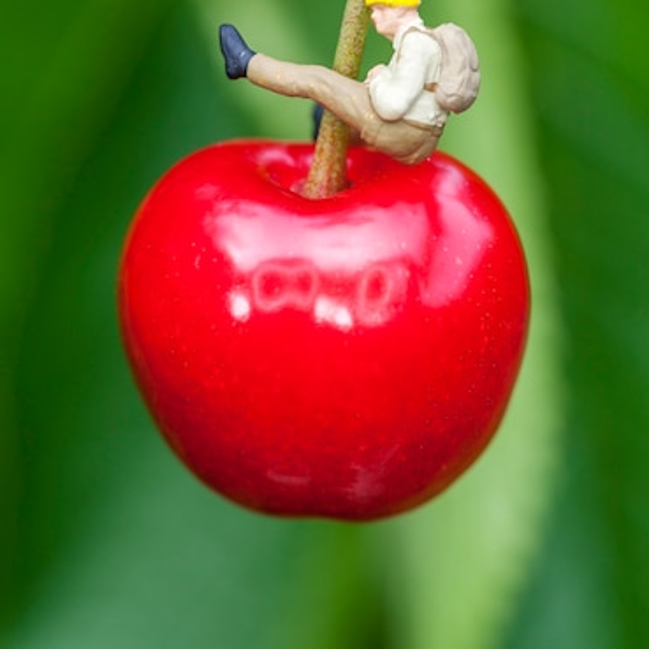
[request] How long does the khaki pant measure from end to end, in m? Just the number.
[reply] 0.012
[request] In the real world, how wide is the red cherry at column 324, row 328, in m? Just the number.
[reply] 0.026
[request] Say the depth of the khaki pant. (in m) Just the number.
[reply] 0.156
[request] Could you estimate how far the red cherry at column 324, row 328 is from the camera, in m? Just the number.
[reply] 0.158
